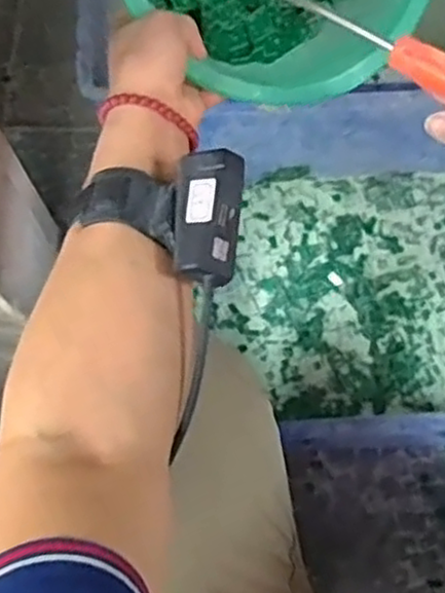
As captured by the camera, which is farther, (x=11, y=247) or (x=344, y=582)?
(x=344, y=582)

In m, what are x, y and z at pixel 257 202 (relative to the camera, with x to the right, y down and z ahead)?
(0.043, -0.114, 0.905)

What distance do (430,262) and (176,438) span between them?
57.2 cm

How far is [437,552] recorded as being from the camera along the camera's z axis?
788 mm

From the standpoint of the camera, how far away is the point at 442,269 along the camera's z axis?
870 mm

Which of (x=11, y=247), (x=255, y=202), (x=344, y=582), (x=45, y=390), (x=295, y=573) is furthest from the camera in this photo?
(x=255, y=202)

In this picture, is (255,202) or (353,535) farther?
(255,202)

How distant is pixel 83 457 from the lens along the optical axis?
0.342 metres

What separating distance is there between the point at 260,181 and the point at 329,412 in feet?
0.967

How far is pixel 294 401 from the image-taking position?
82.1 cm

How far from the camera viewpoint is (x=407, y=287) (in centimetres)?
85.4

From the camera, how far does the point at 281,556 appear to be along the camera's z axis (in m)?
0.458

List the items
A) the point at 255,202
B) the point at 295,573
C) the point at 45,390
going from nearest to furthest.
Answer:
the point at 45,390, the point at 295,573, the point at 255,202

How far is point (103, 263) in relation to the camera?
384mm

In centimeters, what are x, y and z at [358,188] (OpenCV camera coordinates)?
(16.5, -13.1, 90.1)

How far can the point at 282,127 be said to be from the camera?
78.9cm

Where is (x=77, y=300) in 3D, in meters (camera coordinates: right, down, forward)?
(-0.074, 0.002, 0.375)

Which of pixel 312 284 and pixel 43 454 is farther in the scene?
pixel 312 284

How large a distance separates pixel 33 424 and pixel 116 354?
0.179 feet

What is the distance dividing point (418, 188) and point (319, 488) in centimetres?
37.7

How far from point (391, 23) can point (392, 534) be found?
529mm

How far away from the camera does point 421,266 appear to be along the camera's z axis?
0.869m
